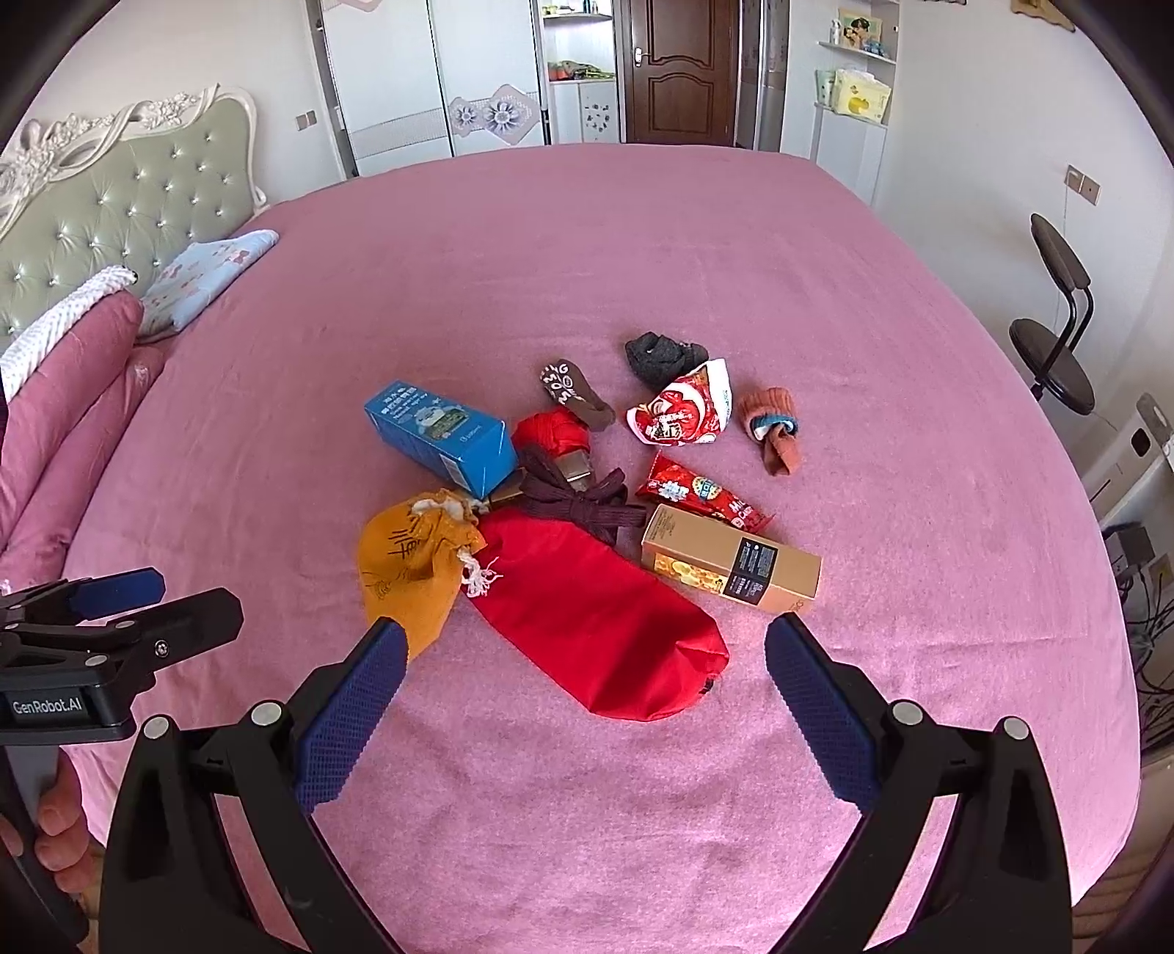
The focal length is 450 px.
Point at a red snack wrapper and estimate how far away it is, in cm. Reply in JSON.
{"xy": [701, 494], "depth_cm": 34.3}
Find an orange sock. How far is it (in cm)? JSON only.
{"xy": [775, 430], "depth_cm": 35.1}
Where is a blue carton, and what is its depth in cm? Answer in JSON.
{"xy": [441, 435], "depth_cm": 33.5}
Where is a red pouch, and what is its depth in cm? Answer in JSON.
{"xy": [602, 621], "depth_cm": 29.1}
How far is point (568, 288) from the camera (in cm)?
56.1
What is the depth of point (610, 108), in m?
1.893
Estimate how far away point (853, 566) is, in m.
0.309
